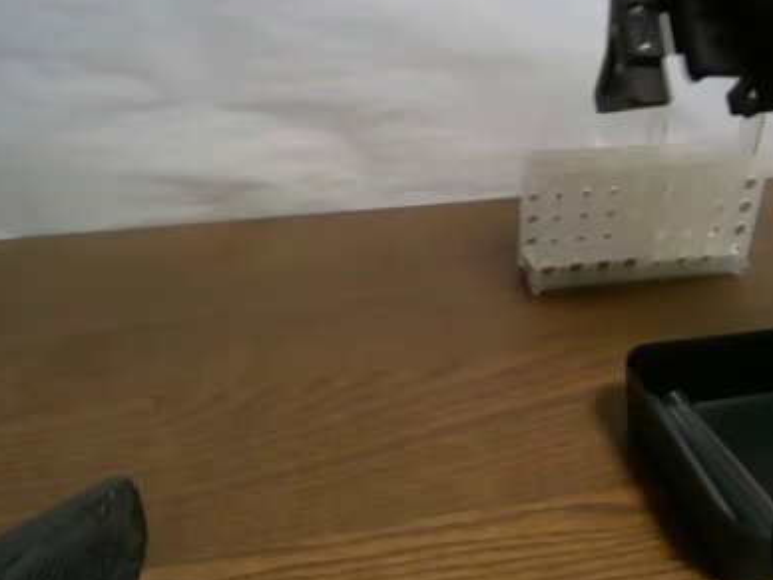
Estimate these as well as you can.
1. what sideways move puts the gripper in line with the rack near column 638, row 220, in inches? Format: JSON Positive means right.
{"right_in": 4.9}
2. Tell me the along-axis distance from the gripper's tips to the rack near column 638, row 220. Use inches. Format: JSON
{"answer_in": 15.1}
